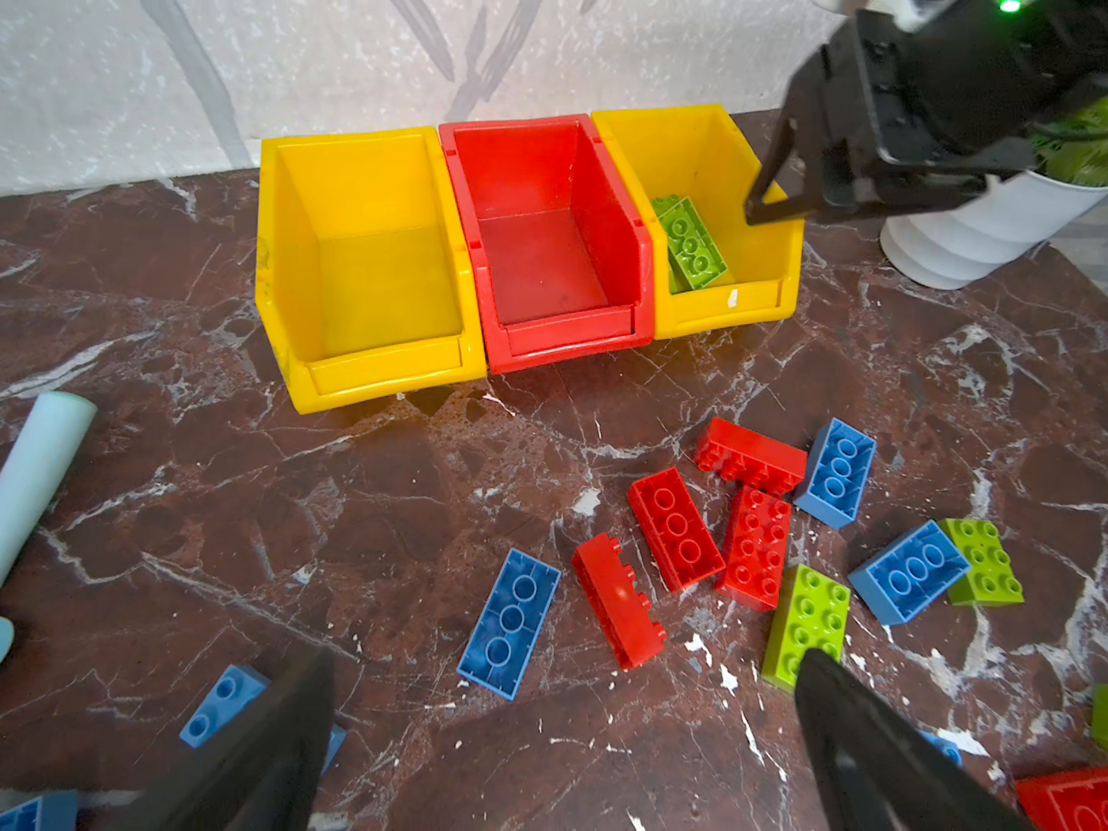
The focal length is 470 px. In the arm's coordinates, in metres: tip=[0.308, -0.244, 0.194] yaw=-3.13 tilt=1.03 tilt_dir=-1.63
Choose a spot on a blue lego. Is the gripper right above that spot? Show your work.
Blue lego: pixel (494, 659)
Spot straight below the gripper: (521, 704)
Gap right in the picture: about -0.016 m
Gap up in the picture: about 0.018 m
Picture right, in the arm's axes = (cos(yaw), sin(yaw)) = (cos(-3.13), sin(-3.13)) = (-1.000, -0.012)
Picture up, in the arm's axes = (-sin(yaw), cos(yaw)) = (0.012, -1.000)
Move = gap right * picture right + gap up * picture up = -0.016 * (-1.000, -0.012) + 0.018 * (0.012, -1.000) = (0.016, -0.018) m
New position = tip + move = (0.308, -0.244) + (0.016, -0.018) = (0.324, -0.262) m
Distance to move = sqrt(0.016^2 + (-0.018)^2) = 0.024 m
Lined up (within 0.02 m)? 0.024 >= 0.02, so no
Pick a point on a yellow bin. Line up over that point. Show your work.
Yellow bin: pixel (365, 275)
Spot straight below the gripper: (521, 704)
Gap right in the picture: about -0.138 m
Gap up in the picture: about 0.277 m
Picture right, in the arm's axes = (cos(yaw), sin(yaw)) = (cos(-3.13), sin(-3.13)) = (-1.000, -0.012)
Picture up, in the arm's axes = (-sin(yaw), cos(yaw)) = (0.012, -1.000)
Move = gap right * picture right + gap up * picture up = -0.138 * (-1.000, -0.012) + 0.277 * (0.012, -1.000) = (0.141, -0.275) m
New position = tip + move = (0.308, -0.244) + (0.141, -0.275) = (0.449, -0.519) m
Distance to move = sqrt(0.141^2 + (-0.275)^2) = 0.309 m
Lined up before the move (within 0.02 m)? 0.309 >= 0.02, so no
